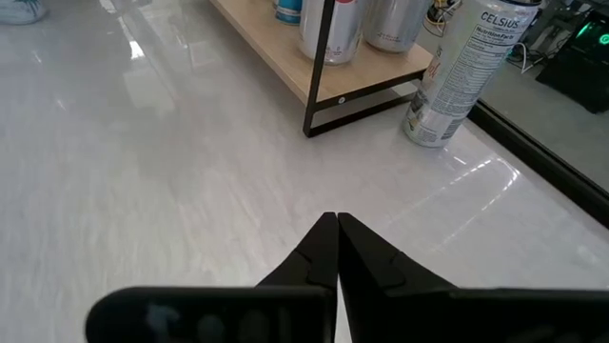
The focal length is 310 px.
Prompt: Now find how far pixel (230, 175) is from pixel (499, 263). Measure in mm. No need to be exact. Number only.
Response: 255

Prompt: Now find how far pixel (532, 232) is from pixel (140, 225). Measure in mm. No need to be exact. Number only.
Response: 358

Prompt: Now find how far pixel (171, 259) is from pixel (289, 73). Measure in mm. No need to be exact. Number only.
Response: 212

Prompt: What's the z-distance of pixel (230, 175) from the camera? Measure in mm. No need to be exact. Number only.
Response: 294

